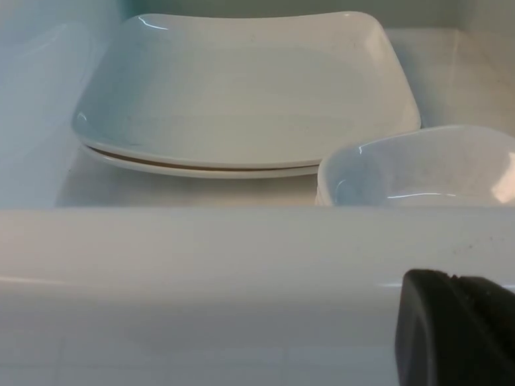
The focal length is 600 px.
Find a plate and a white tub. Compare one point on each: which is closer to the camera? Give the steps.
Plate: pixel (235, 93), depth ≈ 47.1 cm
White tub: pixel (8, 289), depth ≈ 12.4 cm
Compare the depths: 12.4 < 47.1
Closer to the camera: white tub
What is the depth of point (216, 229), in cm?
13.4
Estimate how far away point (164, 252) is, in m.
0.13
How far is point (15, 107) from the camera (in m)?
0.34
